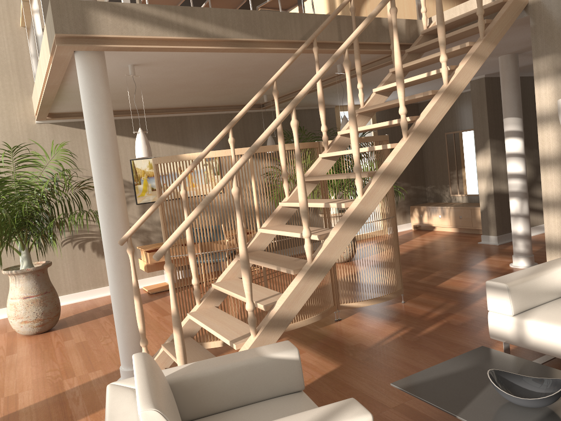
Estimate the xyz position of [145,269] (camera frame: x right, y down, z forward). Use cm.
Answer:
(-179, 78, 644)

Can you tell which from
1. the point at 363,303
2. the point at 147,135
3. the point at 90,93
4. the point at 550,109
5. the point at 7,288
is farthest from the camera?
the point at 147,135

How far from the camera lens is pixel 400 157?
3.17 meters

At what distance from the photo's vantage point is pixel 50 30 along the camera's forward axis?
333 centimetres

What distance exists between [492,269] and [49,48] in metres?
5.01

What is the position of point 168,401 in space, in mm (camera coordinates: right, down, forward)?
(-405, 689, 1754)

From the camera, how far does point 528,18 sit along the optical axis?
12.7ft

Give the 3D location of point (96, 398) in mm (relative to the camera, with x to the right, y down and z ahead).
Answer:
(-1293, 1319, 3406)

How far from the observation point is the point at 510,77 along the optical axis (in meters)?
5.38

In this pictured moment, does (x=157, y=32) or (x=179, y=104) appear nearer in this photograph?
(x=157, y=32)

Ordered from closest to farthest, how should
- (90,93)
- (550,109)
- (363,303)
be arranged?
(90,93)
(550,109)
(363,303)

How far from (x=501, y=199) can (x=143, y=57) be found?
5.36 meters

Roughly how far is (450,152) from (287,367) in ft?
24.3

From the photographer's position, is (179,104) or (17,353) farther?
(179,104)

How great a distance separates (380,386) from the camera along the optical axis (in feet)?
10.1

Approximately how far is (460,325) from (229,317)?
197 cm

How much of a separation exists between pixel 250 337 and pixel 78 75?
2180mm

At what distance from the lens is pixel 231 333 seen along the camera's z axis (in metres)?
2.91

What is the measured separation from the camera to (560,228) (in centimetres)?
380

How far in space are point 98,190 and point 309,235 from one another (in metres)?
1.61

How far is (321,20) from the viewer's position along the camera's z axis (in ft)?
13.5

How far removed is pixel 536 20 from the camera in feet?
12.2
